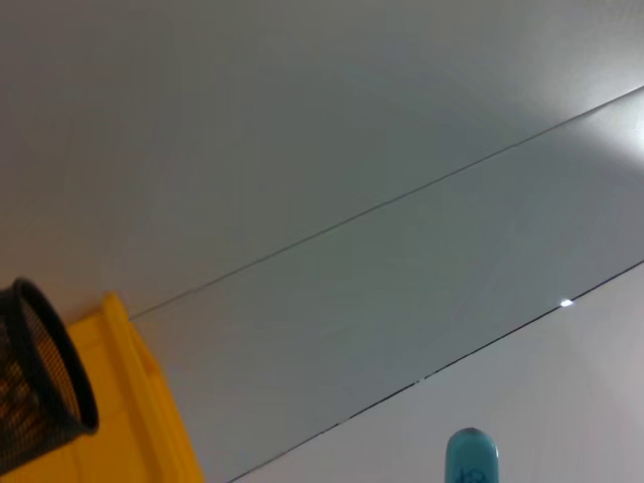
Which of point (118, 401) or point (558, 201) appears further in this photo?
point (558, 201)

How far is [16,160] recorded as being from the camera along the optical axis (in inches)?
14.46

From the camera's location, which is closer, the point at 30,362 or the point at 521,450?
the point at 30,362

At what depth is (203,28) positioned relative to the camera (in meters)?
0.365

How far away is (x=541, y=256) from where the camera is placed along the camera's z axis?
77.8 centimetres

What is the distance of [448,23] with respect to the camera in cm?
44.7

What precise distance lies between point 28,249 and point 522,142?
439mm

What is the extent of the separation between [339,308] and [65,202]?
32.2cm

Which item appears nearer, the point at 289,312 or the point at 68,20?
the point at 68,20

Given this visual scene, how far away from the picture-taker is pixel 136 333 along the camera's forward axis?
51.8 cm

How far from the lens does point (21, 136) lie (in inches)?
14.11

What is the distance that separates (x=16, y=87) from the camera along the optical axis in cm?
33.8

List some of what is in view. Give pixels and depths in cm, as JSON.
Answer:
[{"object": "yellow bin", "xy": [146, 413], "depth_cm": 41.2}, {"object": "pen holder", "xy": [35, 387], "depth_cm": 25.4}]

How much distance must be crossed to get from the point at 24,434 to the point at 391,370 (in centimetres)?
60.4

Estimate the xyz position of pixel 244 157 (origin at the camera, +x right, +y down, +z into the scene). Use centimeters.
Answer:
(-5.2, -6.3, 44.6)

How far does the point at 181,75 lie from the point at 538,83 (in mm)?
321

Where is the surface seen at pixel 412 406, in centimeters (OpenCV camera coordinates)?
(13.5, 22.6, 85.7)

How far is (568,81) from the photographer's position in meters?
0.556
